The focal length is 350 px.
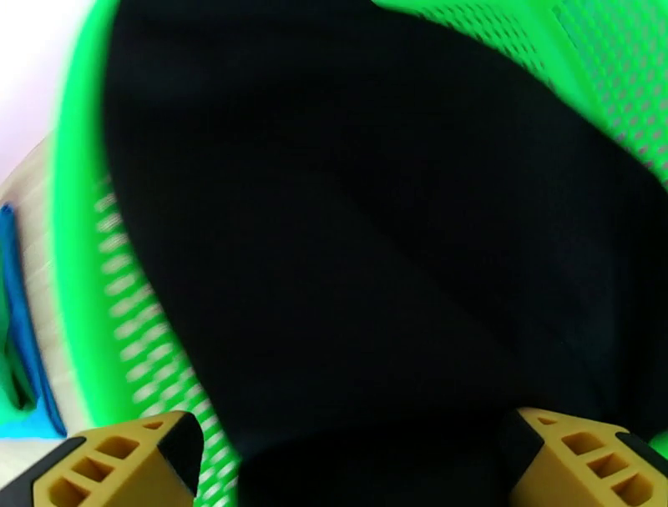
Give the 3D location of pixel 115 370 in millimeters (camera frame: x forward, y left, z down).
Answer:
(87, 71, 34)

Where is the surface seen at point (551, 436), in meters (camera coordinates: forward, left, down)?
(0.067, -0.052, 0.044)

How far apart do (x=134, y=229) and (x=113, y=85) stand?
0.197ft

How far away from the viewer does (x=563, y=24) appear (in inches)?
5.21

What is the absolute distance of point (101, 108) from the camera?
0.096 metres

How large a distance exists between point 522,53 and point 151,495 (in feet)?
0.799

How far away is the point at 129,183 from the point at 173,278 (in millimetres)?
38

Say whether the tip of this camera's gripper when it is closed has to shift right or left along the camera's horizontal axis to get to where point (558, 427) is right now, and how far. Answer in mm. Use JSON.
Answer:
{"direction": "right", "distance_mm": 54}

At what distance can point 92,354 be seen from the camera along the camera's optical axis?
0.082 metres

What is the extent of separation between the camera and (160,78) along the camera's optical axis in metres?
0.108

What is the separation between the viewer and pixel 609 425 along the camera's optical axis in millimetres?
64

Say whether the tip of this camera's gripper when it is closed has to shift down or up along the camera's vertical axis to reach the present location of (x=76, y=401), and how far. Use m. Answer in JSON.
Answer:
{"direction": "down", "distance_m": 0.059}

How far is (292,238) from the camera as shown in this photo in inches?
4.30

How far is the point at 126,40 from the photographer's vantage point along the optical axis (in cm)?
10.0

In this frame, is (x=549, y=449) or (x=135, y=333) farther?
(x=135, y=333)

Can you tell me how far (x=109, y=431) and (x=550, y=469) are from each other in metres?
0.111

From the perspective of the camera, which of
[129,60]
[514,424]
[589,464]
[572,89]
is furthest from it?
[572,89]

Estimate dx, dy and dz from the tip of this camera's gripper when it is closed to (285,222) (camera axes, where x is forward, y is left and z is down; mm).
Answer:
(21, 21, -61)

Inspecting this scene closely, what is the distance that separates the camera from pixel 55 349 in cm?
19.2

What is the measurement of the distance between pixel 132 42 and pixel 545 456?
0.199m

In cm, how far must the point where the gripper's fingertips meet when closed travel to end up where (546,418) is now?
5.5

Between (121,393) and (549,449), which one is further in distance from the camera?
(121,393)

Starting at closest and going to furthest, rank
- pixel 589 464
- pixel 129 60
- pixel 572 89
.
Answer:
pixel 589 464 < pixel 129 60 < pixel 572 89

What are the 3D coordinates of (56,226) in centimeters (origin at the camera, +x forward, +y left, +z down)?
(8.1, 9.2, -1.1)

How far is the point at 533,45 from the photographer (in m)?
0.149

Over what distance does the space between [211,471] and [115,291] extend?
7.6 cm
